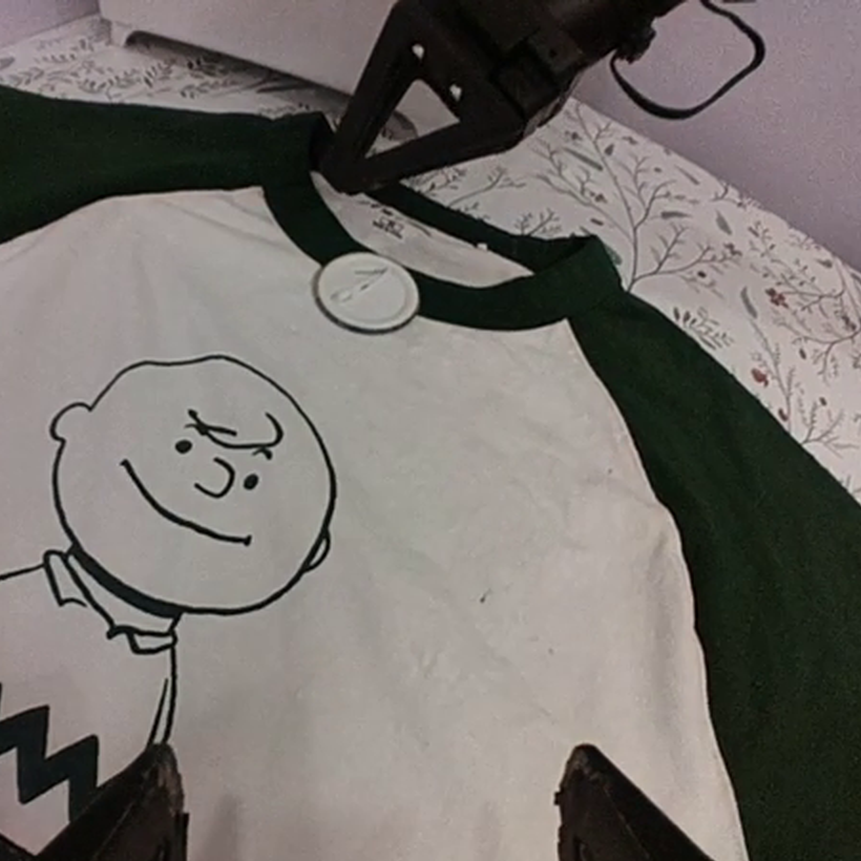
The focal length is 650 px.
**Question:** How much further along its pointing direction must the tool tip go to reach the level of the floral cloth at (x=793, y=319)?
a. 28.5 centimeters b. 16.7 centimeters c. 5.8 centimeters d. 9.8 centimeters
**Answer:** a

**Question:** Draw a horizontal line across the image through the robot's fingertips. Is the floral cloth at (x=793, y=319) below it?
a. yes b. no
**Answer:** b

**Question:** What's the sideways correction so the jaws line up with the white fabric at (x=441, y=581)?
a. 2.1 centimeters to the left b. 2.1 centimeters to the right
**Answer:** b

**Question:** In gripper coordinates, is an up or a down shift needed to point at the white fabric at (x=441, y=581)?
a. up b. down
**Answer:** b

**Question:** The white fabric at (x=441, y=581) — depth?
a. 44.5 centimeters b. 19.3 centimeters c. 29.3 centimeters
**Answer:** b

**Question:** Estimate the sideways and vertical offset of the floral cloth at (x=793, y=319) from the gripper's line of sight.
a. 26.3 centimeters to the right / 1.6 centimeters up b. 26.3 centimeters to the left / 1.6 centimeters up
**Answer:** a

